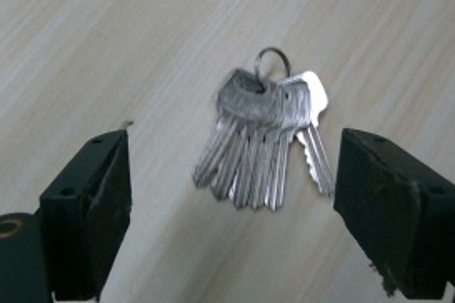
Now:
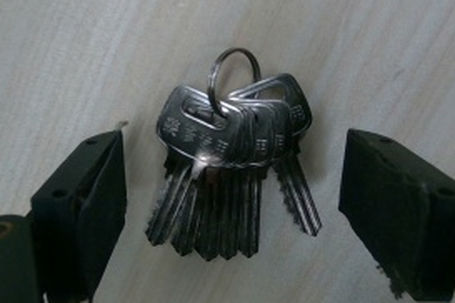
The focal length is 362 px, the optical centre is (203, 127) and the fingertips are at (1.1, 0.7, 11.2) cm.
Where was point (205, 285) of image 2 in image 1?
[233, 232]
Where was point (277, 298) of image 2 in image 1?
[296, 261]
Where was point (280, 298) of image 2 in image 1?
[299, 262]
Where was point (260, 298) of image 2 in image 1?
[281, 257]
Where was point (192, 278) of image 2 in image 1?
[222, 224]
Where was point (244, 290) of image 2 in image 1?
[266, 242]
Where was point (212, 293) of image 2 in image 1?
[237, 242]
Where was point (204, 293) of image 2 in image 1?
[229, 241]
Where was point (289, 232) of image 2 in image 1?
[309, 196]
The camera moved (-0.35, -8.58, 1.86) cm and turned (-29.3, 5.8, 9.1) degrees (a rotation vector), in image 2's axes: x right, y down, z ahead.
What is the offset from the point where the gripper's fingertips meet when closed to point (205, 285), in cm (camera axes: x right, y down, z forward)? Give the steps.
Match in image 1: (233, 232)
Lens distortion: small
With the camera's turn undone = (233, 232) rotated by (29.3, -5.8, -9.1) degrees = (197, 40)
Parallax in y = 40 − 285 = -245 px
Pixels from centre = 40 − 127 = -87 px
Depth = (focal length × move down − pixels from centre × move ahead) ÷ parallax = (362 × (-8.58) − (-87) × 1.86) ÷ (-245) = (-3105.96 − (-161.82)) ÷ (-245) = -2944.14 ÷ (-245) = 12.0 cm
Right of the camera = (x − centre x) × depth ÷ focal length = (205 − 203) × 12.0 ÷ 362 = 0.1 cm
Down from the camera = (y − centre y) × depth ÷ focal length = (285 − 127) × 12.0 ÷ 362 = 5.2 cm
Offset = (right, down, depth) − fingertips = (0.1, 5.2, 12.0) − (1.1, 0.7, 11.2) = (-1.0, 4.5, 0.8) cm
If I closed now, would that point be between the fingertips? no
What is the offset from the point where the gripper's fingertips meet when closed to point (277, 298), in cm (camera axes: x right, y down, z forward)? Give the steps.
Match in image 1: (296, 261)
Lens distortion: small
With the camera's turn undone = (296, 261) rotated by (29.3, -5.8, -9.1) degrees = (258, 57)
Parallax in y = 57 − 298 = -241 px
Pixels from centre = 57 − 127 = -70 px
Depth = (focal length × move down − pixels from centre × move ahead) ÷ parallax = (362 × (-8.58) − (-70) × 1.86) ÷ (-241) = (-3105.96 − (-130.2)) ÷ (-241) = -2975.76 ÷ (-241) = 12.3 cm
Right of the camera = (x − centre x) × depth ÷ focal length = (277 − 203) × 12.3 ÷ 362 = 2.5 cm
Down from the camera = (y − centre y) × depth ÷ focal length = (298 − 127) × 12.3 ÷ 362 = 5.8 cm
Offset = (right, down, depth) − fingertips = (2.5, 5.8, 12.3) − (1.1, 0.7, 11.2) = (1.4, 5.1, 1.1) cm
If I closed now, would that point be between the fingertips? no
